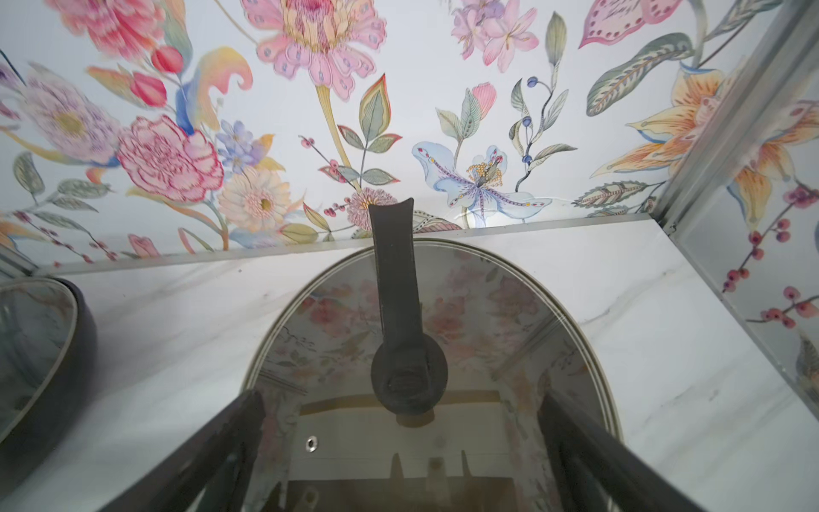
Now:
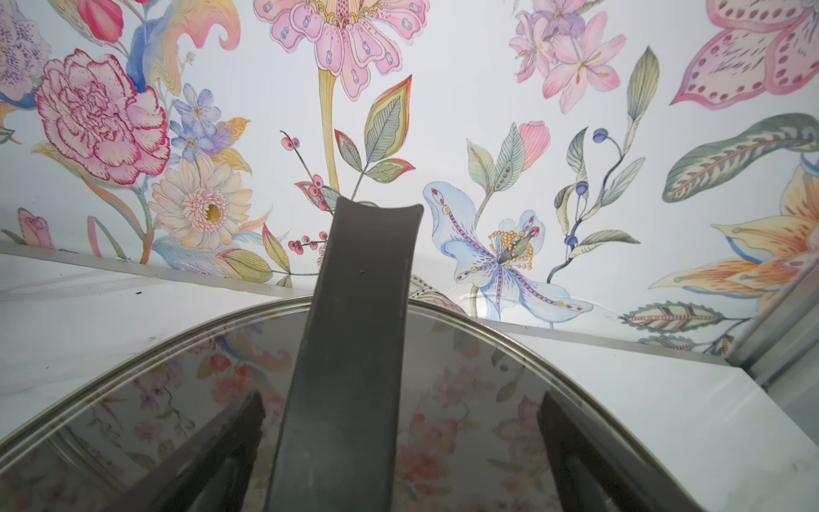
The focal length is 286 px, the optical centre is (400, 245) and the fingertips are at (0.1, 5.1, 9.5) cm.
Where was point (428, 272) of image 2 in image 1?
[428, 205]
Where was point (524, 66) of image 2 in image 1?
[466, 47]
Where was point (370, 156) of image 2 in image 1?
[367, 137]
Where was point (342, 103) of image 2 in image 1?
[338, 105]
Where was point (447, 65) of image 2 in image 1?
[409, 60]
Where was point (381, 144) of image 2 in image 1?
[374, 127]
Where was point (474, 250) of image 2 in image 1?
[458, 182]
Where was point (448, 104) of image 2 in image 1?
[416, 87]
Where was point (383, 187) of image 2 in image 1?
[382, 156]
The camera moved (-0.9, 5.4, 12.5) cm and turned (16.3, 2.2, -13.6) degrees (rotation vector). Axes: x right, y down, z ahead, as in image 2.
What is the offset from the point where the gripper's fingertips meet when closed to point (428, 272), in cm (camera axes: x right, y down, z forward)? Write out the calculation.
In image 1: (428, 205)
Lens distortion: small, but non-square pixels can throw off triangulation
Estimated depth: about 35.6 cm
Right of the camera: about 3.5 cm
Down from the camera: about 3.1 cm
Offset = (right, down, depth) - fingertips = (3.5, 3.1, 35.6) - (0.1, 5.1, 9.5) = (3.4, -2.0, 26.1) cm
If I closed now, would that point be between the fingertips? no
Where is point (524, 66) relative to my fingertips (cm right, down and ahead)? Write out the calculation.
In image 1: (466, 47)
Lens distortion: small
Without the rotation = (466, 47) rotated by (-16.3, -2.2, 13.6) degrees = (477, 167)
Disparity in y = 167 - 66 = 101 px
Pixels from centre = 167 - 245 = -78 px
Depth = (focal length * move down - pixels from centre * move ahead) / disparity = (286 * 5.4 - (-78) * 12.5) / 101 = (1544.4 - (-975)) / 101 = 2519.4 / 101 = 24.9 cm
Right of the camera: about 10.9 cm
Down from the camera: about -14.5 cm
Offset = (right, down, depth) - fingertips = (10.9, -14.5, 24.9) - (0.1, 5.1, 9.5) = (10.8, -19.6, 15.4) cm
If I closed now, would that point be between the fingertips? no
